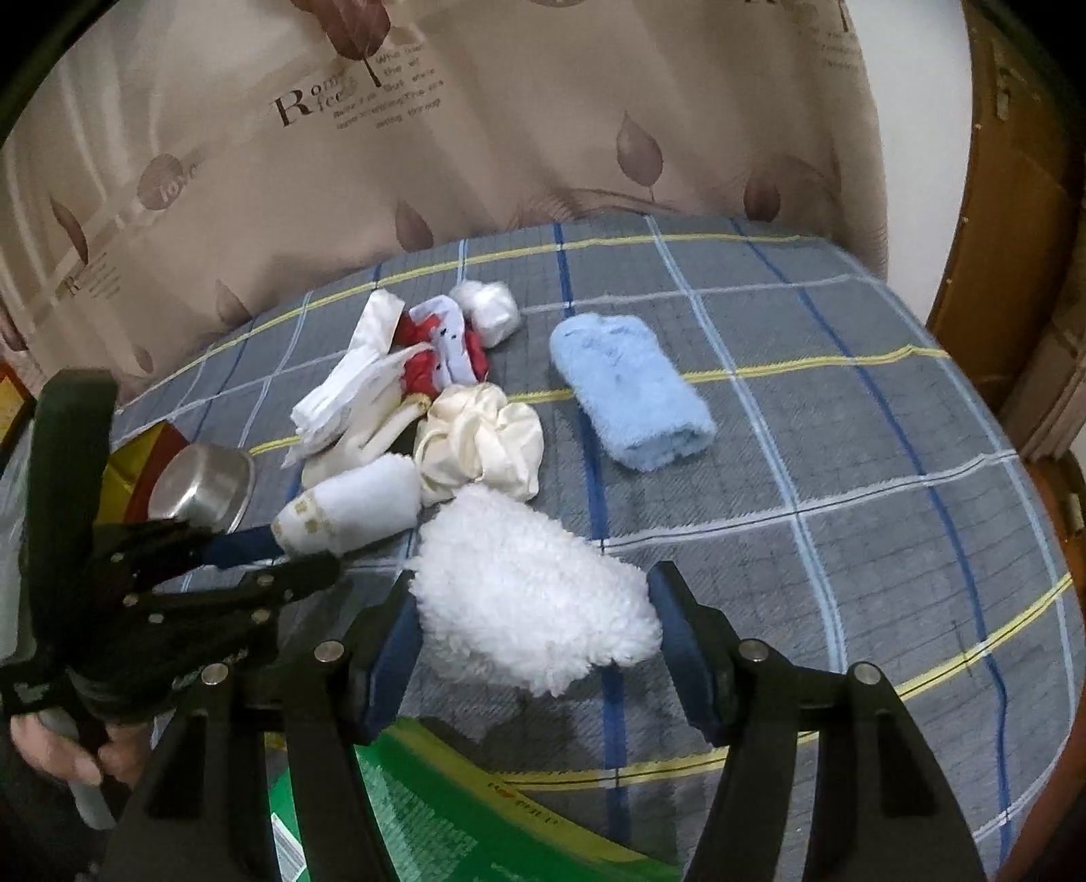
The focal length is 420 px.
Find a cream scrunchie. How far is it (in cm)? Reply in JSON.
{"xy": [473, 436], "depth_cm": 20.9}
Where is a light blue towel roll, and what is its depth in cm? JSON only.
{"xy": [646, 414], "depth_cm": 20.6}
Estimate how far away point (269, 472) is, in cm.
28.6
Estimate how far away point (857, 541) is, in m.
0.170
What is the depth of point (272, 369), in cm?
38.6
